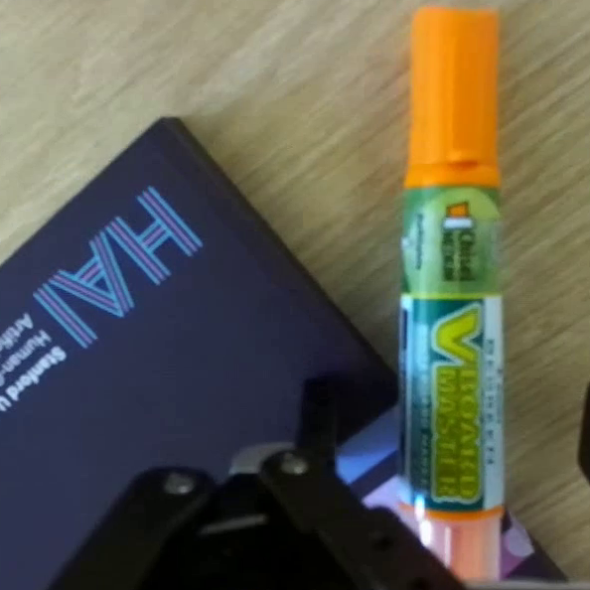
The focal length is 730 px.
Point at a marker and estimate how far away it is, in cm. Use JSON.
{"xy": [451, 299], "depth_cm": 14.1}
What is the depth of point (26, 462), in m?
0.17
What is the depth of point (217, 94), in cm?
15.6
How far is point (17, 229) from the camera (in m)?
0.16
